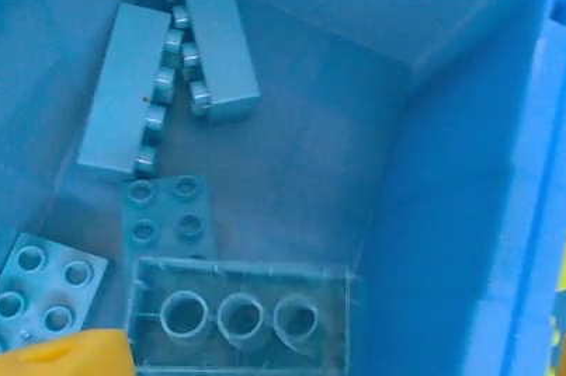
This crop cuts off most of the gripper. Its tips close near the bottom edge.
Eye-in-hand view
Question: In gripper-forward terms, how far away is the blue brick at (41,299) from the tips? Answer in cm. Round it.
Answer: Approx. 8 centimetres.

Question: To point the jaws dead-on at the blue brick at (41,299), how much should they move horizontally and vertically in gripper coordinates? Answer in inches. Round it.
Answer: Go 4 inches to the left and 2 inches down.

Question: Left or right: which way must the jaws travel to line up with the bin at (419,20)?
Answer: Pretty sure it's right.

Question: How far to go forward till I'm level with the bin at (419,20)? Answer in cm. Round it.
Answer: The bin at (419,20) is 16 centimetres ahead.

